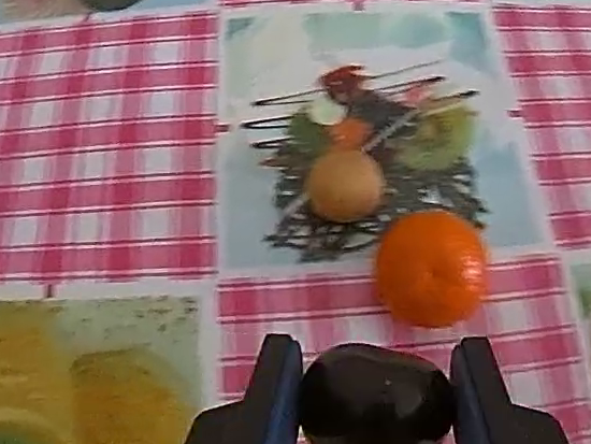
Does the tangerine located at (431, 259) measure wider than 0.8 inches? Yes
Regarding the picture, is the dark cherry down or up from the tangerine? Down
versus the tangerine, is the dark cherry farther or closer in camera depth? Closer
